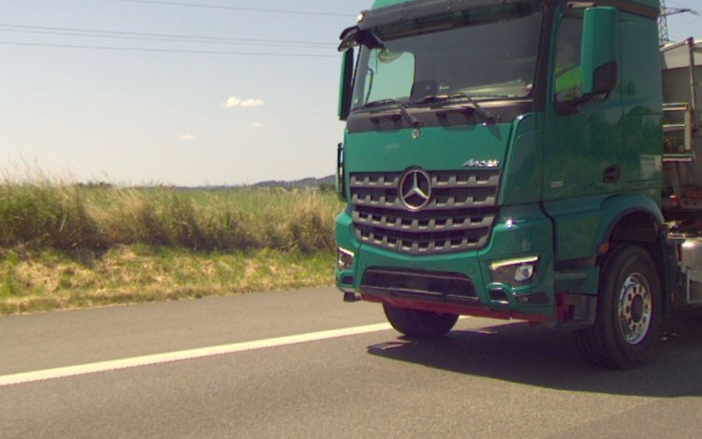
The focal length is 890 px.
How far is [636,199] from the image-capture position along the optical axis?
26.2 feet

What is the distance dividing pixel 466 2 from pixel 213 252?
32.1ft

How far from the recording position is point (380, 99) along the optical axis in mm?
8607

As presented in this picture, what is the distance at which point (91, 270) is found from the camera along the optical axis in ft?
46.2

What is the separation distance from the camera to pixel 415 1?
851cm

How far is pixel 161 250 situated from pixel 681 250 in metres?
9.62

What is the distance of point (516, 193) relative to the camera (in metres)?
7.39

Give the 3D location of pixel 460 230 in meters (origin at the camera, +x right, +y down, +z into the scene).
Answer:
(0.94, 0.09, 7.94)

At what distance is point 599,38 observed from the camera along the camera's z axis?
727 cm

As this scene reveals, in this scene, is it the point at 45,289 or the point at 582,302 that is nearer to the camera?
the point at 582,302

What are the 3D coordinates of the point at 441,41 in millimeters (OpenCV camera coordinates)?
(943, -1824, 9525)

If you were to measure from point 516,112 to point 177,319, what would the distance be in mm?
4868

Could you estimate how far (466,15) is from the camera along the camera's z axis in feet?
26.1

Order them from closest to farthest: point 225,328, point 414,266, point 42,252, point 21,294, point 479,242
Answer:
1. point 479,242
2. point 414,266
3. point 225,328
4. point 21,294
5. point 42,252

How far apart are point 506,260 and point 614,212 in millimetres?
1020

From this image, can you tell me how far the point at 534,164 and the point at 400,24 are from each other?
2.14 metres

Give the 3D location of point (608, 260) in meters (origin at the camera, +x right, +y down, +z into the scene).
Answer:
(2.11, 0.32, 7.67)

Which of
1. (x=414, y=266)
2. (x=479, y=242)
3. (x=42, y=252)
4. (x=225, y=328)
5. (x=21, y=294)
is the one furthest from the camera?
(x=42, y=252)

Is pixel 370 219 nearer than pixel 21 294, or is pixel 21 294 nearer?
pixel 370 219

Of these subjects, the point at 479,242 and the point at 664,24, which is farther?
the point at 664,24

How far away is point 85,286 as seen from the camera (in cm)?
1351

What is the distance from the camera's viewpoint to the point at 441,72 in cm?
950

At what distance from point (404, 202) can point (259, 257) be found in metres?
9.31
